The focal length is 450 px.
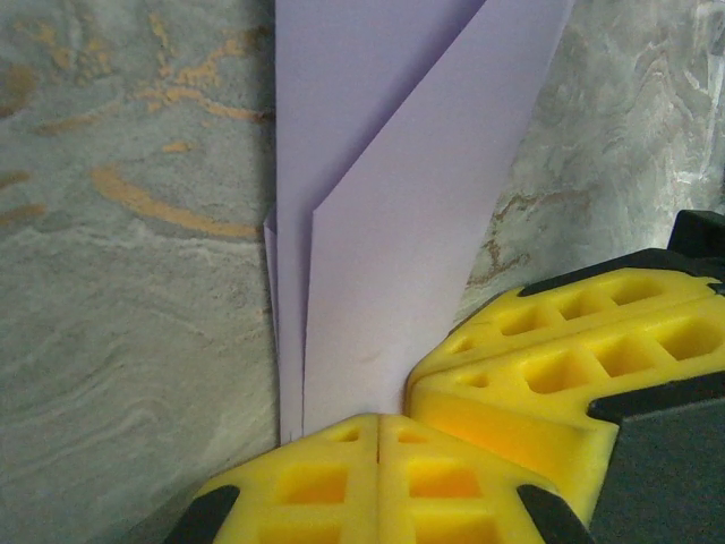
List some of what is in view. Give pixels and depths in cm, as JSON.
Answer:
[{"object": "paper plane", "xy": [375, 228], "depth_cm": 8.1}]

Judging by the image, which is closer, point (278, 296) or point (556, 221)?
point (278, 296)

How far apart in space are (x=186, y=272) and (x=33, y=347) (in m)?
0.02

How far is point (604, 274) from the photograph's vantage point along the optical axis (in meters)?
0.10

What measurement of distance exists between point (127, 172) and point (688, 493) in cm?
9.3

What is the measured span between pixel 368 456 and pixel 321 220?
39mm

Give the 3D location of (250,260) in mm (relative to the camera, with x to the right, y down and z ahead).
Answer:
(-18, -2, 67)

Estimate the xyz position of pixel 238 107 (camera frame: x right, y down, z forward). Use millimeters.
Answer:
(-18, -23, 61)

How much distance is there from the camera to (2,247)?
1.86 inches

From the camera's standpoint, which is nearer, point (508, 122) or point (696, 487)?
point (696, 487)

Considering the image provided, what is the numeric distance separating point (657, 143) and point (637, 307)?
12.0 cm

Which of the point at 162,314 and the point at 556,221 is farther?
the point at 556,221

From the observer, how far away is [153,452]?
63 millimetres

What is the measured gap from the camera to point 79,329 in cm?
5.4

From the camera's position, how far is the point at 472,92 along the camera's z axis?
9.2 cm

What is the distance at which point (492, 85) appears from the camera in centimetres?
9.6

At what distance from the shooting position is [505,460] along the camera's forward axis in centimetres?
7.0

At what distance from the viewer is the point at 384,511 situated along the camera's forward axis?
0.06 meters
